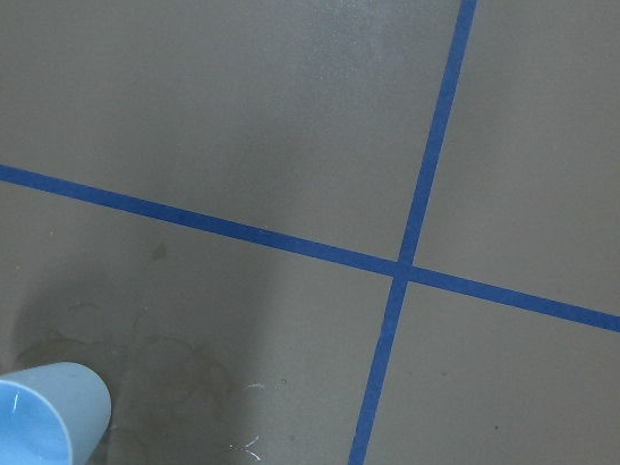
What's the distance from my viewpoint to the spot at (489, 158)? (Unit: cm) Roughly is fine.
34cm

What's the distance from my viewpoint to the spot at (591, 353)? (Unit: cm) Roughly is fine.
34cm

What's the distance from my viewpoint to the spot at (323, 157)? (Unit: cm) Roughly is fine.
34cm

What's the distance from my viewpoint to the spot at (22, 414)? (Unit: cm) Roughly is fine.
33cm

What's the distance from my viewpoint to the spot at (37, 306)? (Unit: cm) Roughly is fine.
33cm

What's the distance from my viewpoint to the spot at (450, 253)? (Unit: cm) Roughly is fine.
34cm

